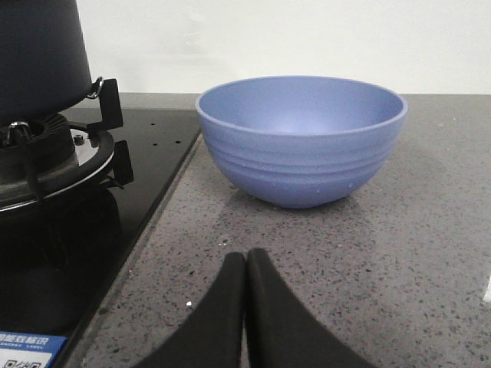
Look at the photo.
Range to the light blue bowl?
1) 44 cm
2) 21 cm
2
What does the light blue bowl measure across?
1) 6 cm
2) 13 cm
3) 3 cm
2
